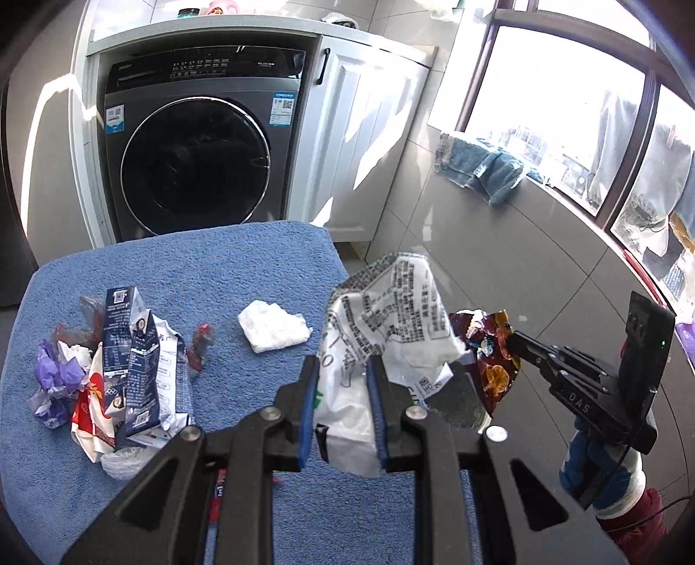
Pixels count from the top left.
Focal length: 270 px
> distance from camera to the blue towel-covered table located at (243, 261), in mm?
378 mm
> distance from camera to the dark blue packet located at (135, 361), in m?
0.176 m
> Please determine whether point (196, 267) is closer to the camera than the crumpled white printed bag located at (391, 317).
Nope
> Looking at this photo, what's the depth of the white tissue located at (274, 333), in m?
0.292 m
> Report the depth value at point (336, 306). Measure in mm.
117 mm
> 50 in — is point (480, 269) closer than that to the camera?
Yep
